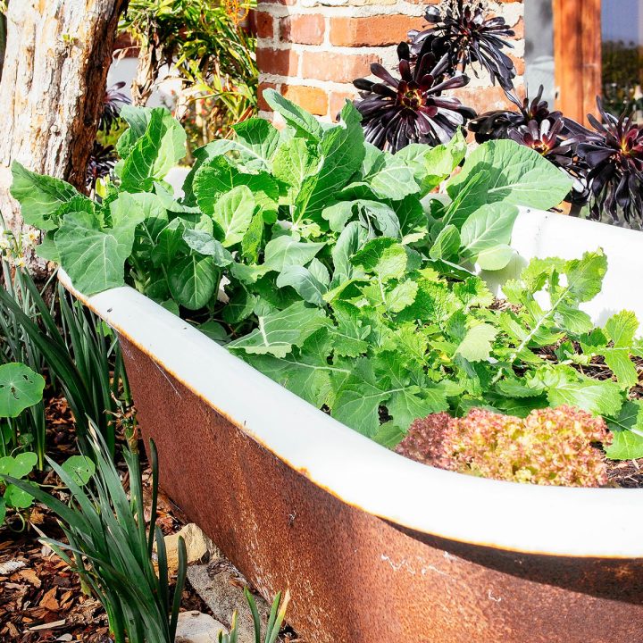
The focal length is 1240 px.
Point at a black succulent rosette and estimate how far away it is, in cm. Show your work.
Location: (412, 102)
Edges: (362, 118), (468, 81)
Size in pixels = sqrt((468 - 362)^2 + (118 - 81)^2) = 112 px
True size ≈ 18.9 cm
Distance = focal length * true size / size in pixels = 1240 * 18.9 / 112 = 209.2 cm
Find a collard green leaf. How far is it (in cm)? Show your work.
Location: (512, 177)
Edges: (463, 170), (571, 185)
Size in pixels = sqrt((571 - 463)^2 + (185 - 170)^2) = 109 px
True size ≈ 17.0 cm
Distance = focal length * true size / size in pixels = 1240 * 17.0 / 109 = 193.4 cm
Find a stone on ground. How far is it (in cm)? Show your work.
Location: (197, 628)
Edges: (177, 627), (227, 630)
Size in pixels = sqrt((227 - 177)^2 + (630 - 627)^2) = 50 px
True size ≈ 6.7 cm
Distance = focal length * true size / size in pixels = 1240 * 6.7 / 50 = 166.2 cm
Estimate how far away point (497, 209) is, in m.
1.864
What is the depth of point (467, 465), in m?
1.360
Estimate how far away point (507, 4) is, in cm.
253.9
